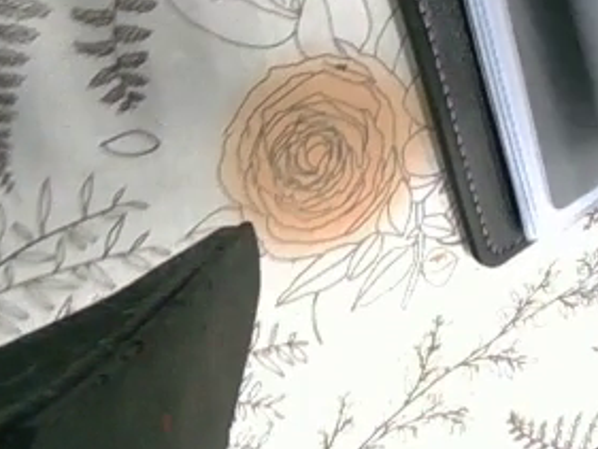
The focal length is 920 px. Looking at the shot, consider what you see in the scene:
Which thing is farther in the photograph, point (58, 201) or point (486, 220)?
point (486, 220)

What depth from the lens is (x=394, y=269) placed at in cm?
19.6

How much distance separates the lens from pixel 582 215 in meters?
0.20

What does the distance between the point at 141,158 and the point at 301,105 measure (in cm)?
3.0

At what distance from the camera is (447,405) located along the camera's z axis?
217 mm

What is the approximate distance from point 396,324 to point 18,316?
76mm

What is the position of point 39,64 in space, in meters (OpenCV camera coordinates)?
(-0.040, -0.026, 0.152)

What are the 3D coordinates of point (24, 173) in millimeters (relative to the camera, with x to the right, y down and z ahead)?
(-43, -9, 158)

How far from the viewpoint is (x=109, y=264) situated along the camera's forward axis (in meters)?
0.17

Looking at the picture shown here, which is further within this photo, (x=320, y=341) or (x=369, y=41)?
(x=320, y=341)

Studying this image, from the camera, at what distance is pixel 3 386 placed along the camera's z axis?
0.09 meters

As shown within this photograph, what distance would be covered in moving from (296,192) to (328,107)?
0.02 m

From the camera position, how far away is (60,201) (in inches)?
6.37

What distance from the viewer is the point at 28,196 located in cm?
15.9

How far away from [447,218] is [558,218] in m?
0.03

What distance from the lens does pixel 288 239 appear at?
0.598ft

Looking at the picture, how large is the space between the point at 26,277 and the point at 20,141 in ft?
0.08

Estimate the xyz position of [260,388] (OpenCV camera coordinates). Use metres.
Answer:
(-0.007, 0.033, 0.193)

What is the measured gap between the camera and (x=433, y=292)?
7.96 inches

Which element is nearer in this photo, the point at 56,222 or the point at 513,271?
the point at 56,222

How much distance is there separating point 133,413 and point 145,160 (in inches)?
2.90
